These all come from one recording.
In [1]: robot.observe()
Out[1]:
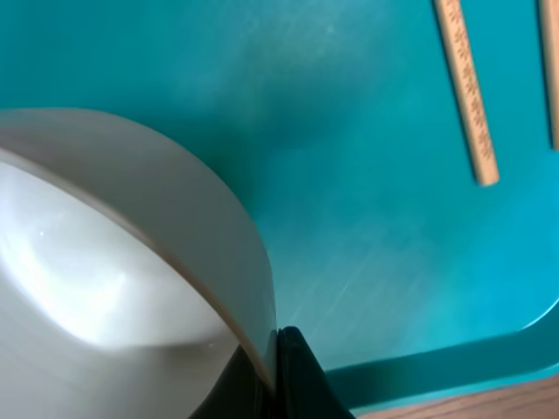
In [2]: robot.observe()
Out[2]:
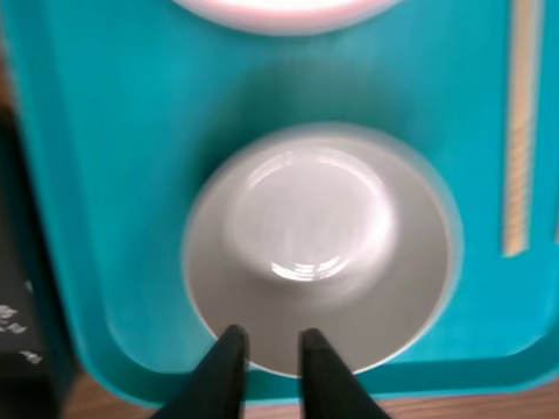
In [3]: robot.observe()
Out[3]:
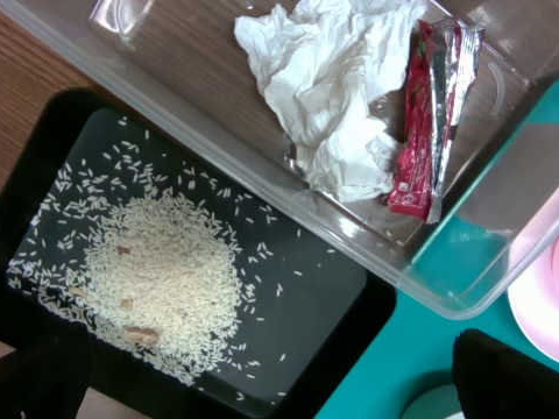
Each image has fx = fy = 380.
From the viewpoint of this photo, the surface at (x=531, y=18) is 27.4cm away.
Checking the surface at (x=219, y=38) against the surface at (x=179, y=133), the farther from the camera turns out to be the surface at (x=219, y=38).
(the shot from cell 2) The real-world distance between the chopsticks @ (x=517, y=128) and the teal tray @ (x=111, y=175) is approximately 21.6cm.
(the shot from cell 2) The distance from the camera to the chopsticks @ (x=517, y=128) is 19.8cm.
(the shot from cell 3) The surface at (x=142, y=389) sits 31.4cm from the camera.
